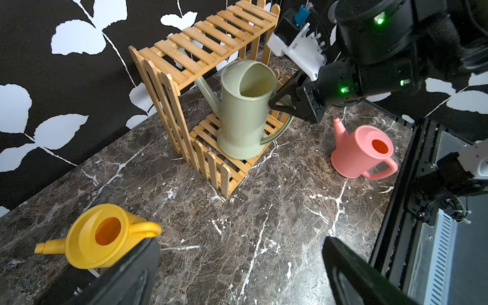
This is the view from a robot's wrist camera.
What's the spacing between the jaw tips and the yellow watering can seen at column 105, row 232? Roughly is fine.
roughly 33 centimeters
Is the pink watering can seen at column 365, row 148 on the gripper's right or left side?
right
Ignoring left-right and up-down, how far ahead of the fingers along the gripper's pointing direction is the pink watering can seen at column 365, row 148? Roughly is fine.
roughly 31 centimeters
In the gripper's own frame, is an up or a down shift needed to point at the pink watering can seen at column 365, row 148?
down
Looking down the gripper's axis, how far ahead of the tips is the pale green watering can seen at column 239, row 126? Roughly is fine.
roughly 29 centimeters
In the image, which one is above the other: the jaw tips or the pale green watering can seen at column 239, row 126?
the pale green watering can seen at column 239, row 126
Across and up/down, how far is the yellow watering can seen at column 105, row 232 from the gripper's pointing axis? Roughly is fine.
left by 24 centimeters, down by 18 centimeters
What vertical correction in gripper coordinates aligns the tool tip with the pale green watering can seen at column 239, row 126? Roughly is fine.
down by 4 centimeters
